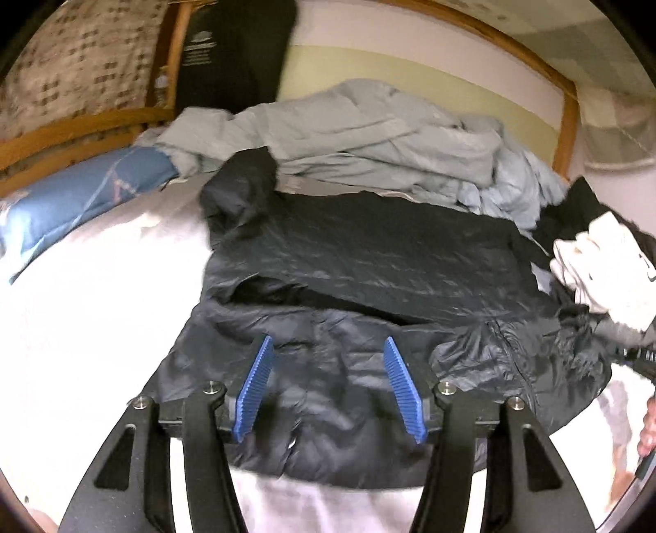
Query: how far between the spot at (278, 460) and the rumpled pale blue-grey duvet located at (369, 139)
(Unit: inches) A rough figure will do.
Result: About 28 inches apart.
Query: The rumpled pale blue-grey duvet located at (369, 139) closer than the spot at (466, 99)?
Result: yes
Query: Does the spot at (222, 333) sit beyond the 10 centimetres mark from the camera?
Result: yes
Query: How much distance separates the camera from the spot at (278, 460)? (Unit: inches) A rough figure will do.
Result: It's 4 inches away.
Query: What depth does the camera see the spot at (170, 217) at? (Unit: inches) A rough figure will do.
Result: Roughly 15 inches from the viewpoint.
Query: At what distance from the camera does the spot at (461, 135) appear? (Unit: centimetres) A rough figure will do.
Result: About 60 centimetres.
